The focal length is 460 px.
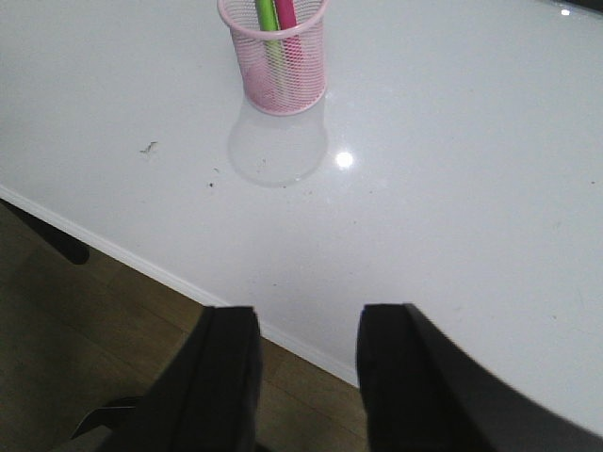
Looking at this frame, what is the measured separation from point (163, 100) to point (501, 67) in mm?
329

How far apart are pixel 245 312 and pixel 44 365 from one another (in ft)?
3.94

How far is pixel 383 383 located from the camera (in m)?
0.09

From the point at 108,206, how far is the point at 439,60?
34.0 cm

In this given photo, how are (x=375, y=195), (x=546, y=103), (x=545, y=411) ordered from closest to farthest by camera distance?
(x=545, y=411), (x=375, y=195), (x=546, y=103)

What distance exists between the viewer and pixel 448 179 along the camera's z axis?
39.8 cm

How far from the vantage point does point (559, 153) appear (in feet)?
1.32

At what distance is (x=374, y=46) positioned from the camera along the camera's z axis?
1.547ft

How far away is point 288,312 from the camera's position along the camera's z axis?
35.4 cm

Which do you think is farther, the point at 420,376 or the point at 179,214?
the point at 179,214

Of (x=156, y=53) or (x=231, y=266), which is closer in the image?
(x=231, y=266)

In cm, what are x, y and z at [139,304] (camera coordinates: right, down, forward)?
(-39.1, 22.1, 115.1)

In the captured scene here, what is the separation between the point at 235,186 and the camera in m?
0.41

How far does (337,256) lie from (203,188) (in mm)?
133

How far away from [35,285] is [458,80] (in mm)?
1152

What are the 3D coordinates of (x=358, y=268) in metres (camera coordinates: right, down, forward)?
(0.048, 0.042, 0.367)

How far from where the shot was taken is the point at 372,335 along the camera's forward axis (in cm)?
9.9

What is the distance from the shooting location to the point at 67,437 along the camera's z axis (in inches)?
40.36

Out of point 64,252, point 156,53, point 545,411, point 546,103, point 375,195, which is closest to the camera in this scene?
point 545,411

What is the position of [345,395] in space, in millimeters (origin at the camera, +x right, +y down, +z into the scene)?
(103, 397, 1023)

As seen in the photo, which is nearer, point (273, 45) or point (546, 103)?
point (273, 45)

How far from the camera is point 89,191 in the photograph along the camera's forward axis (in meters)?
0.41

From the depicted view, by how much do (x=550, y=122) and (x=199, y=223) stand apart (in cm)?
32.3
